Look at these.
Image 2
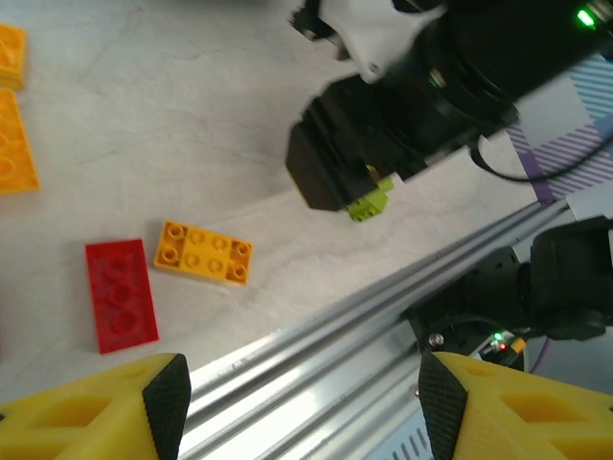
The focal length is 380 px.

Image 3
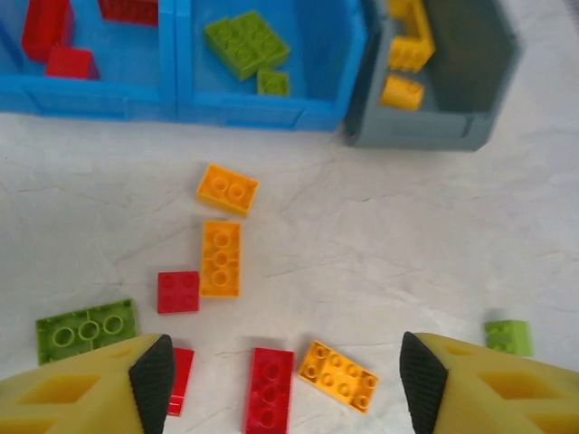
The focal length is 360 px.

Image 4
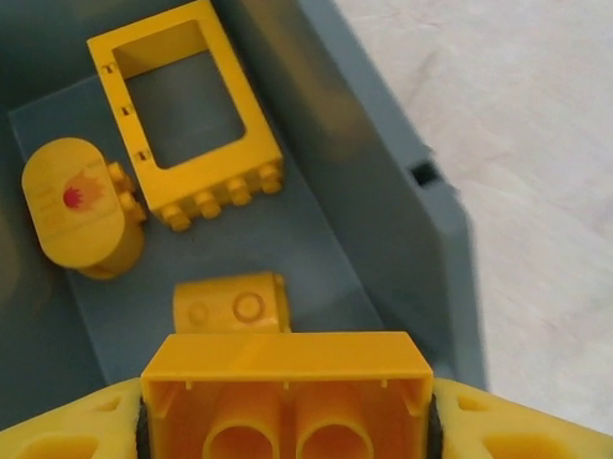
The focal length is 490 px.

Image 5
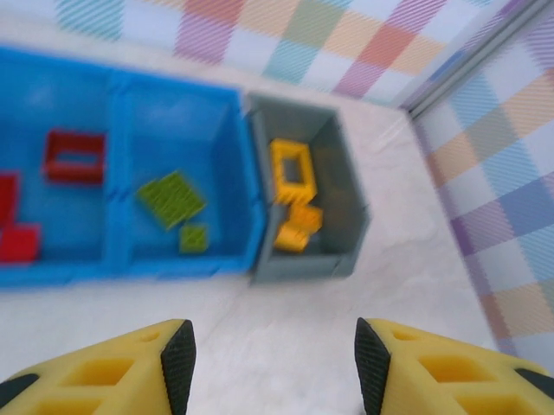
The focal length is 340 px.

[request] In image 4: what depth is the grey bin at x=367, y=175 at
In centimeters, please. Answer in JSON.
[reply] {"value_cm": 15.9}
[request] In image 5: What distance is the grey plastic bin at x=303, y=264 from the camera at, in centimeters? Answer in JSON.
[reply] {"value_cm": 44.7}
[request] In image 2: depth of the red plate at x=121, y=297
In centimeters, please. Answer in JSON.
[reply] {"value_cm": 22.0}
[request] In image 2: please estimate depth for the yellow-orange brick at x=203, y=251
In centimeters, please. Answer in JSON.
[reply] {"value_cm": 25.3}
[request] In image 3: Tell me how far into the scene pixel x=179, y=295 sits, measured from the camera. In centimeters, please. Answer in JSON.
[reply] {"value_cm": 27.6}
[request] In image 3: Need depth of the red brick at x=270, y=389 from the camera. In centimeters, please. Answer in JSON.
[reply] {"value_cm": 26.8}
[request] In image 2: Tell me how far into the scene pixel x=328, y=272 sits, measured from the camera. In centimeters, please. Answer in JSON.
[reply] {"value_cm": 32.2}
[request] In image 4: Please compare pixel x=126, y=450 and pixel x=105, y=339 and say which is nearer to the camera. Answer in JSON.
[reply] {"value": "pixel x=126, y=450"}
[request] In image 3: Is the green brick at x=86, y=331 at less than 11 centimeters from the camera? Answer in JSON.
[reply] {"value": false}
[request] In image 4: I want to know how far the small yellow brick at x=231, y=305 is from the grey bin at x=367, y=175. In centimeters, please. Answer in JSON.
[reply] {"value_cm": 8.4}
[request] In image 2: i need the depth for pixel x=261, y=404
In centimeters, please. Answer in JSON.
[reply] {"value_cm": 26.4}
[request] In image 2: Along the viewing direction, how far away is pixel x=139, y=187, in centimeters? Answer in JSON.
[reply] {"value_cm": 26.2}
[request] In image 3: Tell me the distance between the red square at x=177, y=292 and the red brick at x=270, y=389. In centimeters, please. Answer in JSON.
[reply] {"value_cm": 10.2}
